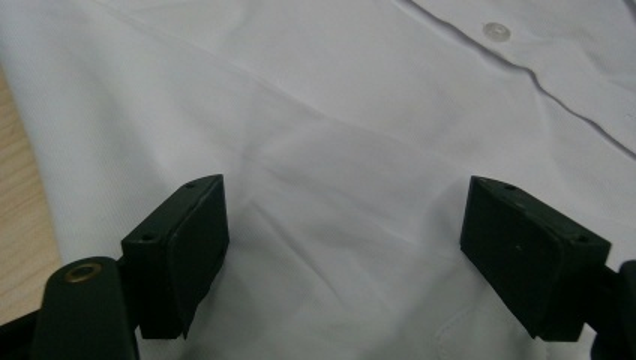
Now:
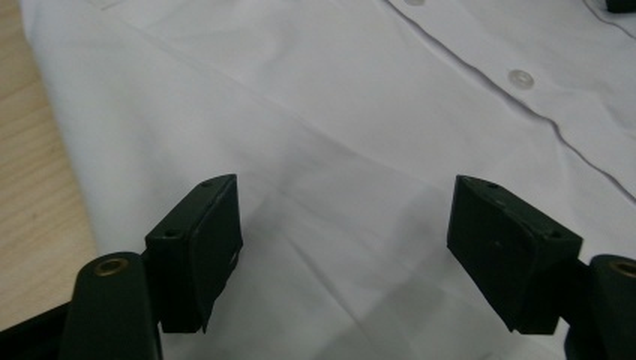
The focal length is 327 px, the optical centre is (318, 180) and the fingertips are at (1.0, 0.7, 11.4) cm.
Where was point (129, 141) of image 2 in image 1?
[94, 118]
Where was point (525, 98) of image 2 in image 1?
[501, 49]
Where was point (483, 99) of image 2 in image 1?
[457, 54]
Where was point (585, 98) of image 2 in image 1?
[564, 46]
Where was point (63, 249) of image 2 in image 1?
[22, 229]
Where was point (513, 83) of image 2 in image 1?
[489, 35]
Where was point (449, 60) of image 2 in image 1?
[420, 17]
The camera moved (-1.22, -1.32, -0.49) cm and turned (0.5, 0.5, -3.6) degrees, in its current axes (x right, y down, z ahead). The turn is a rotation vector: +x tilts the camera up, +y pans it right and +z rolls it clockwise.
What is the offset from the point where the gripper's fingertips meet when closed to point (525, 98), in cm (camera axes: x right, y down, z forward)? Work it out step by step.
Same point in image 1: (501, 49)
Lens distortion: small
Corrected for the turn = (501, 49) rotated by (-0.5, -0.5, 3.6) degrees = (504, 64)
Shift in y = 64 − 98 = -34 px
Pixels from centre = 64 − 180 = -116 px
Depth = (focal length × move down − pixels from centre × move ahead) / shift = (327 × (-1.32) − (-116) × (-0.49)) / (-34) = (-431.64 − 56.84) / (-34) = -488.48 / (-34) = 14.4 cm
Right of the camera = (x − centre x) × depth / focal length = (525 − 318) × 14.4 / 327 = 9.1 cm
Down from the camera = (y − centre y) × depth / focal length = (98 − 180) × 14.4 / 327 = -3.6 cm
Offset = (right, down, depth) − fingertips = (9.1, -3.6, 14.4) − (1.0, 0.7, 11.4) = (8.1, -4.3, 3.0) cm
Would closing now pinch that exact spot? no
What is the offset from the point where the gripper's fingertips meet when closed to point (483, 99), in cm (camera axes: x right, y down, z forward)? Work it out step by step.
Same point in image 1: (457, 54)
Lens distortion: small
Corrected for the turn = (457, 54) rotated by (-0.5, -0.5, 3.6) degrees = (461, 67)
Shift in y = 67 − 99 = -32 px
Pixels from centre = 67 − 180 = -113 px
Depth = (focal length × move down − pixels from centre × move ahead) / shift = (327 × (-1.32) − (-113) × (-0.49)) / (-32) = (-431.64 − 55.37) / (-32) = -487.01 / (-32) = 15.2 cm
Right of the camera = (x − centre x) × depth / focal length = (483 − 318) × 15.2 / 327 = 7.7 cm
Down from the camera = (y − centre y) × depth / focal length = (99 − 180) × 15.2 / 327 = -3.8 cm
Offset = (right, down, depth) − fingertips = (7.7, -3.8, 15.2) − (1.0, 0.7, 11.4) = (6.7, -4.5, 3.8) cm
Would closing now pinch that exact spot? no
